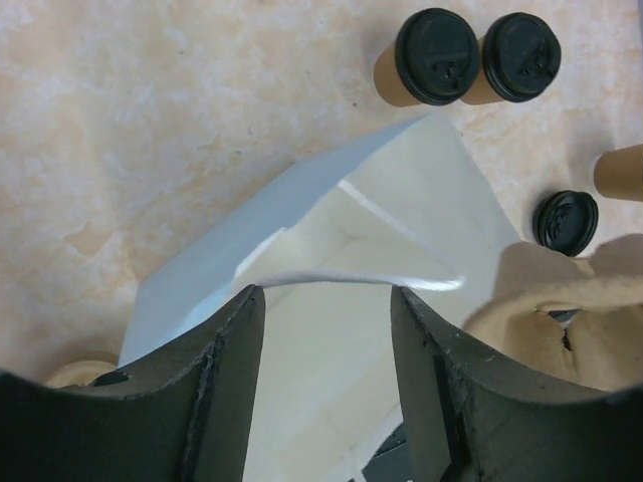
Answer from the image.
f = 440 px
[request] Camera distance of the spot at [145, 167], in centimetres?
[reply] 42.3cm
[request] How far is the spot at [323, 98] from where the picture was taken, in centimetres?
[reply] 47.6cm
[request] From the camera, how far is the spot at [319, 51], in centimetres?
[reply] 47.1cm
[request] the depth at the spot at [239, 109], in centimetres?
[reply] 44.8cm
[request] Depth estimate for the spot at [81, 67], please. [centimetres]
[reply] 39.9cm
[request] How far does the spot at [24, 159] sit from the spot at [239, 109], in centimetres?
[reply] 20.1cm
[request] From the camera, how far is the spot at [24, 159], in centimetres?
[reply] 39.0cm
